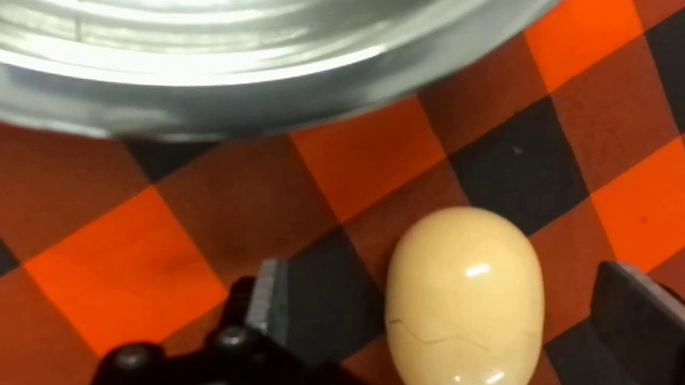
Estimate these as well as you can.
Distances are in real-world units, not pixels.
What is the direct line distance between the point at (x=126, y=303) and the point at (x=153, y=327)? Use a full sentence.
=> Measured point to point, the point at (x=126, y=303) and the point at (x=153, y=327) are 1.0 centimetres apart.
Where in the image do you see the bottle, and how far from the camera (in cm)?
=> I can't spot any bottle.
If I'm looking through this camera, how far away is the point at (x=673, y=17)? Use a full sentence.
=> The distance from the camera to the point at (x=673, y=17) is 19.5 centimetres.
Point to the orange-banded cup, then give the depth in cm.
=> I can't tell, because I don't see any orange-banded cup.
